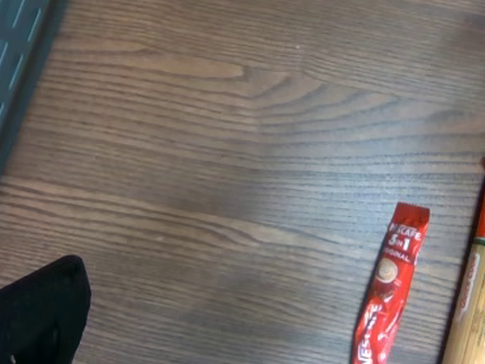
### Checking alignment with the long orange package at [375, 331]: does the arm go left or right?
right

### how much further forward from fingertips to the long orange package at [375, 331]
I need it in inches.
5.5

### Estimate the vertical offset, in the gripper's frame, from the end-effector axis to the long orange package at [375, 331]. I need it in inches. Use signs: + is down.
7.6

